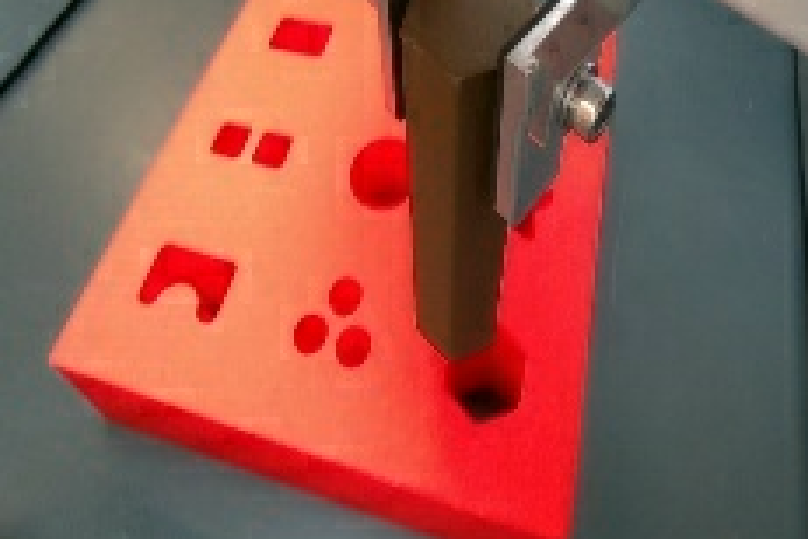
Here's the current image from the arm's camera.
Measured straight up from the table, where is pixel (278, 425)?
about 4.9 cm
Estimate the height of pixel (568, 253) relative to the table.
about 4.9 cm
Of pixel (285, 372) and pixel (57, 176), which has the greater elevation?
pixel (285, 372)
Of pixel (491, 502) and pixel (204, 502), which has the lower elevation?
pixel (204, 502)
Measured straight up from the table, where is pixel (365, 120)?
about 4.9 cm
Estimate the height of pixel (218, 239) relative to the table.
about 4.9 cm
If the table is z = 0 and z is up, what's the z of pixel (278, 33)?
about 4.6 cm
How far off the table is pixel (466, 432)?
about 4.9 cm
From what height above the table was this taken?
about 25.8 cm
